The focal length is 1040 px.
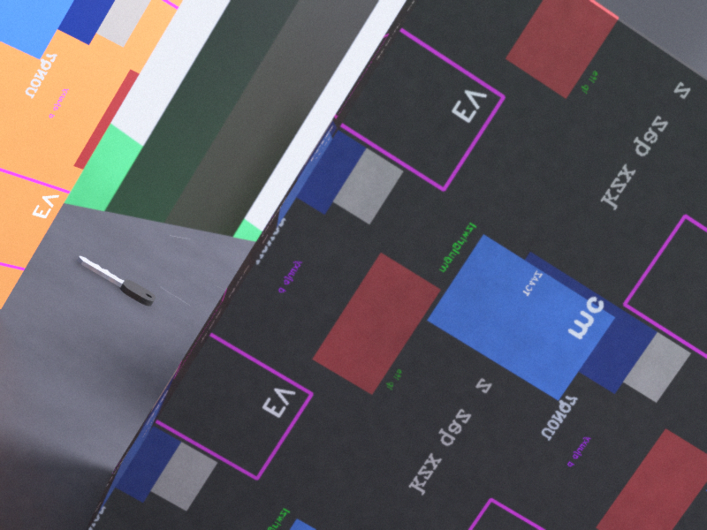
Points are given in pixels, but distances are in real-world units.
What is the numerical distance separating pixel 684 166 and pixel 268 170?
8.717ft

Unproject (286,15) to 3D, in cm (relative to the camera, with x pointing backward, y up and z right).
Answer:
(-252.0, 60.6, -16.2)

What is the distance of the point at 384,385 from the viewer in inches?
11.26

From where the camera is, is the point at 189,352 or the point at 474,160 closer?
the point at 474,160

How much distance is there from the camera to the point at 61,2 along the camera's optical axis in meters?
0.36

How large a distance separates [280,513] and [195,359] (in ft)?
0.17

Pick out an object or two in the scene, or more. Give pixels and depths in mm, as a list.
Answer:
- key [124,285]: 539 mm

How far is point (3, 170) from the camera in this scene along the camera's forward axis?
38.2 cm

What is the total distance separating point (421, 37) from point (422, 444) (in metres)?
0.11

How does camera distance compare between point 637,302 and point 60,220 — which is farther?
point 60,220

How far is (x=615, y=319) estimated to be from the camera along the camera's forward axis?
28.5 centimetres

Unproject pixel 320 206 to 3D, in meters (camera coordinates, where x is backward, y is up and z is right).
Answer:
(-0.276, 0.016, -0.009)

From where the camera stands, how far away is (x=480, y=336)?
0.28 meters

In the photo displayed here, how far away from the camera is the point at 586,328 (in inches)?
11.24

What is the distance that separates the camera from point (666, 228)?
28.1cm

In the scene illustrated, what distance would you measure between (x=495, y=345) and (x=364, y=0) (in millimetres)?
2611

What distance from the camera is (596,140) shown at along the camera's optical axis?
0.906ft

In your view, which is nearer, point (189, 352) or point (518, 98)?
point (518, 98)
